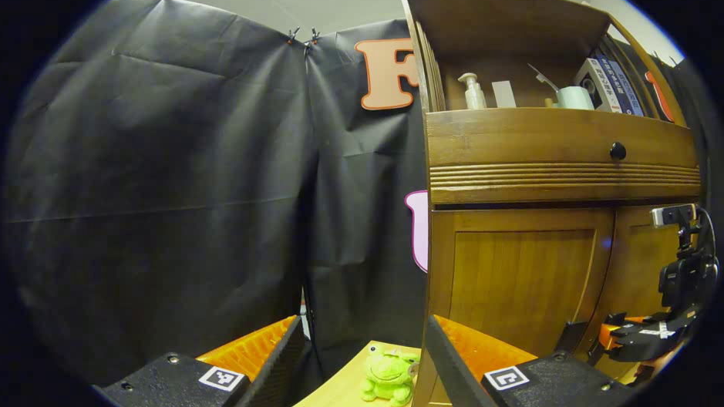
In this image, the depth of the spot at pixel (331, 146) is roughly seventy-eight centimetres.
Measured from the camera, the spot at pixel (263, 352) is nine centimetres away.
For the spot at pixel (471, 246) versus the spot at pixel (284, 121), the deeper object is the spot at pixel (284, 121).
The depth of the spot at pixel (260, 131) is fifty-seven centimetres.
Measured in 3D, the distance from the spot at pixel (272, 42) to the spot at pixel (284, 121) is thirty-three centimetres.
